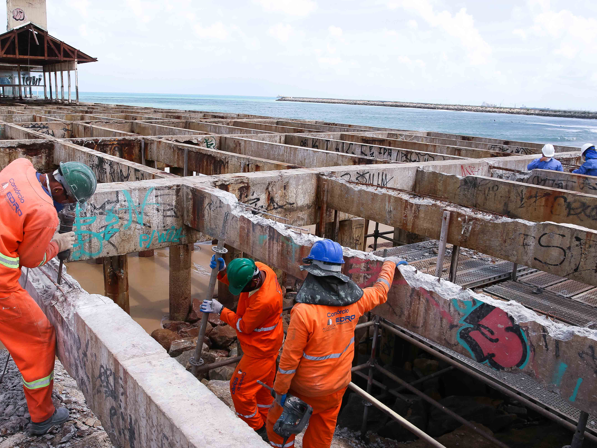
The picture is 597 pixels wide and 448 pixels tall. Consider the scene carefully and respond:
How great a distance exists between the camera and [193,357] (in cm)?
462

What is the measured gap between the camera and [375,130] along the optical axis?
18146 millimetres

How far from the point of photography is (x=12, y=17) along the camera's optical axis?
2949cm

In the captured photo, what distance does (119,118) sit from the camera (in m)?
18.3

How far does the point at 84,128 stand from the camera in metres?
12.8

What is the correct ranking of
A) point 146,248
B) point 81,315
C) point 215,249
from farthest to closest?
point 146,248
point 215,249
point 81,315

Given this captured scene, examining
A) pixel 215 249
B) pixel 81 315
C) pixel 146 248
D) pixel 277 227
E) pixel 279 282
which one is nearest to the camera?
pixel 81 315

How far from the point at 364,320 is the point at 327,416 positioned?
4258 millimetres

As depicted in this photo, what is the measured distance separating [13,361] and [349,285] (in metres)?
2.97

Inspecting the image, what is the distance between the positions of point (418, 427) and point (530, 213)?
11.4 feet

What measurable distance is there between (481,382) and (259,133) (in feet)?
32.4

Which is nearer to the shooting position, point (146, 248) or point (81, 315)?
point (81, 315)

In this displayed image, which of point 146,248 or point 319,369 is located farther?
point 146,248

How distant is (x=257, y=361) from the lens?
415 cm

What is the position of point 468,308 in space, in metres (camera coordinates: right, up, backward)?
(1.26, -0.63, -3.54)

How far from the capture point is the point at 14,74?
34451 mm

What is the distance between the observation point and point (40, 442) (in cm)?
299

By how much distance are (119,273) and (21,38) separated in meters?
25.6

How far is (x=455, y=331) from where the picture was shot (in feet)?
12.0

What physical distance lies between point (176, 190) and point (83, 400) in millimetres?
2901

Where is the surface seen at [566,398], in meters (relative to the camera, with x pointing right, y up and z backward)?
(1.78, -1.16, -3.20)

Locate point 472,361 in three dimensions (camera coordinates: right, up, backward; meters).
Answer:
(1.96, -1.56, -5.38)

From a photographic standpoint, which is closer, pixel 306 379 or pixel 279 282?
pixel 306 379
